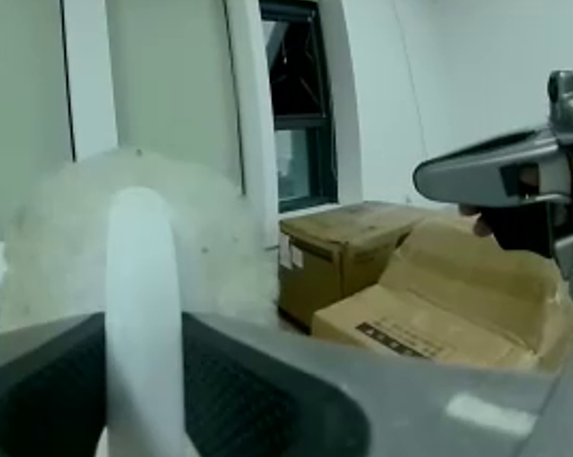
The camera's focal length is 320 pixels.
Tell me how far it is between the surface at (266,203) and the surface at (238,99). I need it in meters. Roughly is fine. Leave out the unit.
0.6
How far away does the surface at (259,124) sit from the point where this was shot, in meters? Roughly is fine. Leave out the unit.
1.7
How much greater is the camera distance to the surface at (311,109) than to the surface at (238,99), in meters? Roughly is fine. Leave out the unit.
0.6
